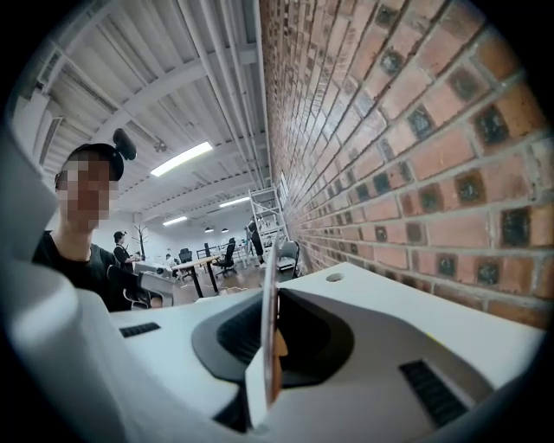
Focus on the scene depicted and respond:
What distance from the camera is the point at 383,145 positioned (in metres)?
0.205

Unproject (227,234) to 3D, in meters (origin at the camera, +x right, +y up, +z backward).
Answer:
(-1.623, -0.424, -4.162)

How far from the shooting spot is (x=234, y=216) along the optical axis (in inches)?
163.54

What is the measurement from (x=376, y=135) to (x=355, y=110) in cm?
9.3

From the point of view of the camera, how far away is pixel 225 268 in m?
3.627

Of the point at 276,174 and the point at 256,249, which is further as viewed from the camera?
the point at 256,249

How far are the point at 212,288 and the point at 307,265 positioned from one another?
2283mm

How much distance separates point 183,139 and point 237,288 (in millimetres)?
3007

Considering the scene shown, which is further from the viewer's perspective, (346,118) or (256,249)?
(256,249)

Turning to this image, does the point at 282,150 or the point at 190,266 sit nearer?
the point at 282,150

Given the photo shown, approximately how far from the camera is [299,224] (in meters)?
1.327

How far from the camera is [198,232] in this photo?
4116mm

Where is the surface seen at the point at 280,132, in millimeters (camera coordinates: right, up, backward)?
(35, 811, -1048)

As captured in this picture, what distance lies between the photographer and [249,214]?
414.5cm

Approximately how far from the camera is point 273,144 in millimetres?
1535

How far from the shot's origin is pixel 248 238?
146.25 inches

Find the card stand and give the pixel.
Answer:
[270,295]

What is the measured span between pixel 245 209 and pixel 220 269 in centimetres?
206.5
